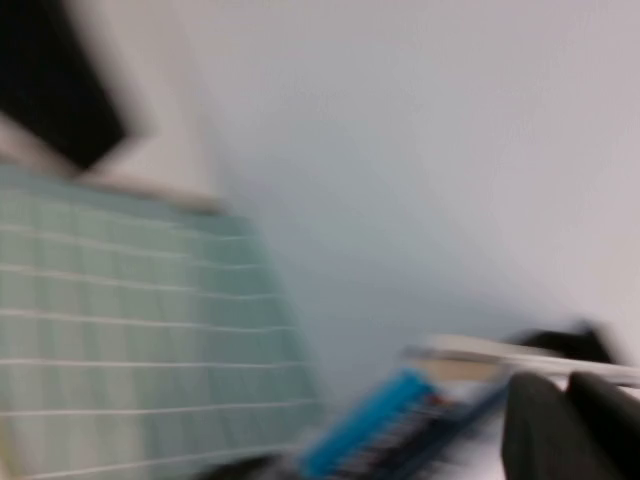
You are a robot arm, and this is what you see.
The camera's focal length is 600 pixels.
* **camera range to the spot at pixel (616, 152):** 51.2 centimetres
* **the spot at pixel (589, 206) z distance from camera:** 52.1 centimetres
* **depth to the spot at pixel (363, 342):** 64.5 centimetres
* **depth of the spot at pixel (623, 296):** 50.3 centimetres
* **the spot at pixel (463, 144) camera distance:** 59.6 centimetres
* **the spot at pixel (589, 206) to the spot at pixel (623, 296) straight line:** 8.0 centimetres
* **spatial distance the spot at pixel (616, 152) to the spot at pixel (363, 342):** 30.2 centimetres
